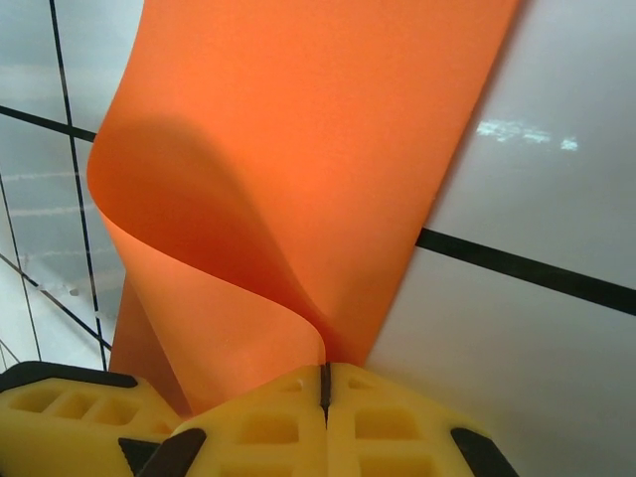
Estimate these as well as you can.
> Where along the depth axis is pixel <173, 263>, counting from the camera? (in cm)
10.3 cm.
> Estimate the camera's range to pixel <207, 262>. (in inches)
4.2 in.
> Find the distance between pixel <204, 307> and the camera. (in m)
0.104 m.
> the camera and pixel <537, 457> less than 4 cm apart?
No.
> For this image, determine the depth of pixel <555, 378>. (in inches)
2.7 in.
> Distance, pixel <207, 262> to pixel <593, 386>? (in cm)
8.9 cm.
